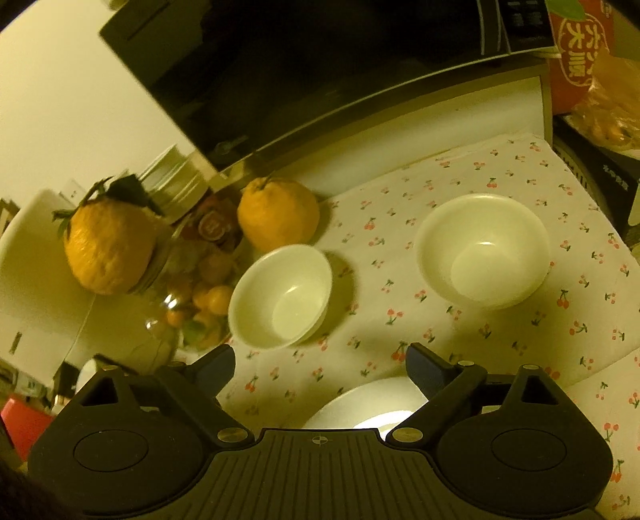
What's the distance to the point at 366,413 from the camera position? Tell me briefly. Roughly 19.7 centimetres.
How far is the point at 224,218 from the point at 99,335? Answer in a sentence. It's about 22.7 centimetres.
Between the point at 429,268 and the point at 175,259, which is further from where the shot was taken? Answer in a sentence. The point at 175,259 is further away.
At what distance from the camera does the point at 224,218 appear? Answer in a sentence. It's roughly 38.5 centimetres from the lens.
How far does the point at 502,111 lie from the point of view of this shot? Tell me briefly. Roughly 30.7 centimetres from the viewpoint.
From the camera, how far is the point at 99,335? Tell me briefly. 28.4 centimetres or so.
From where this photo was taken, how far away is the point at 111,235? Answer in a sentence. It's 21.9 centimetres away.
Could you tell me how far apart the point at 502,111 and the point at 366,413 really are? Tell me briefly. ~40.4 centimetres
